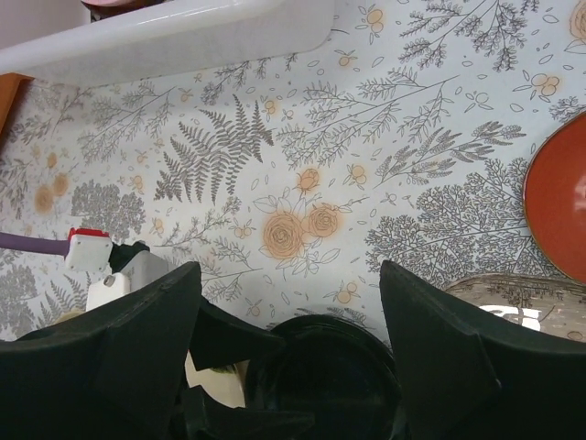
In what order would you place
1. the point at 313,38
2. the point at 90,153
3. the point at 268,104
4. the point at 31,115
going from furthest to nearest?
the point at 31,115 > the point at 90,153 > the point at 268,104 > the point at 313,38

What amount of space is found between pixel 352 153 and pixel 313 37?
102 millimetres

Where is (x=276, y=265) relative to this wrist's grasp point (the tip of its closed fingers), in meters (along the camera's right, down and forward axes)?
(-0.014, 0.019, 0.184)

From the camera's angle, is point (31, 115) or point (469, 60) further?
point (31, 115)

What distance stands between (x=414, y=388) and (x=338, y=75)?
0.271 metres

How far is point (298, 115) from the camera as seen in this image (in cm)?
32.7

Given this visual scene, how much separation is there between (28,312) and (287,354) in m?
0.403

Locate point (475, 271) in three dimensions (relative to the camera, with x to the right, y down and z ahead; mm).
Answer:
(134, 35, 264)

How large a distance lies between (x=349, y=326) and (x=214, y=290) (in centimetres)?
14.4

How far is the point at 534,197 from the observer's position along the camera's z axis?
23.5cm

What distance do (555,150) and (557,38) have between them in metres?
0.083

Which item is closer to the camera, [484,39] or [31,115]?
[484,39]

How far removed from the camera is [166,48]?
0.302 metres

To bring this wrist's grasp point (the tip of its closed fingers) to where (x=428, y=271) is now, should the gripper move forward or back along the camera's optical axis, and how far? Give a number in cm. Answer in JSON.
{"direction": "forward", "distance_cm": 12.8}

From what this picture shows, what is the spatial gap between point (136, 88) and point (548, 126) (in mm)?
406

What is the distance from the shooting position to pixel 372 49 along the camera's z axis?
0.299 meters

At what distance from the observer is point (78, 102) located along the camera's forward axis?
0.458 meters

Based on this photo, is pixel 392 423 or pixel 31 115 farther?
pixel 31 115

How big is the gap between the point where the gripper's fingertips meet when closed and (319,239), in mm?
168

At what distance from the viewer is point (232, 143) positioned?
0.356 meters

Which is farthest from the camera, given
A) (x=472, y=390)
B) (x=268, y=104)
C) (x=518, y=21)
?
(x=268, y=104)

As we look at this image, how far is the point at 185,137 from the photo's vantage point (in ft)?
1.253

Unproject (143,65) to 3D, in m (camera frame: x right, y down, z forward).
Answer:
(-0.149, -0.157, 0.354)

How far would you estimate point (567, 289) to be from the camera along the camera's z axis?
0.239 metres

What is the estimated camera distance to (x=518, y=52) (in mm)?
255

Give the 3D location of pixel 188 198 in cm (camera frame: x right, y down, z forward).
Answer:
(-11.1, -2.7, 37.8)

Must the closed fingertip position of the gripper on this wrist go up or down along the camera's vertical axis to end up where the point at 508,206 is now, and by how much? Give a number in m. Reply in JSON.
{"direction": "up", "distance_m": 0.032}
